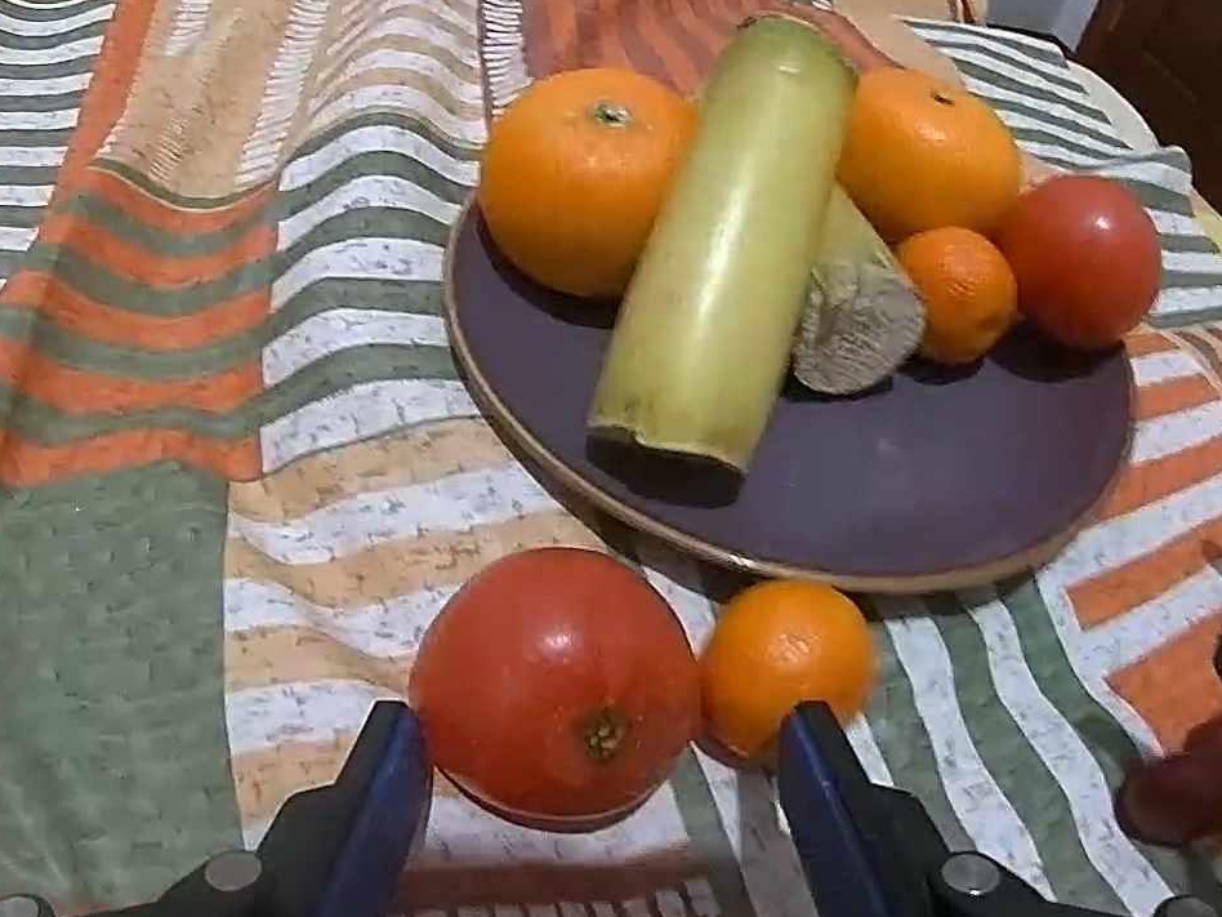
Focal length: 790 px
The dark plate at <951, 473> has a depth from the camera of 7.1 inches.
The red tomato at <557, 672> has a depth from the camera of 4.4 inches.
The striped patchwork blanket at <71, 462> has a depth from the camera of 6.2 inches.
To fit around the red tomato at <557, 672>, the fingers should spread 1.7 inches.
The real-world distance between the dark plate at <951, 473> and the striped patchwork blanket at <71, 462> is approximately 8.4 inches.
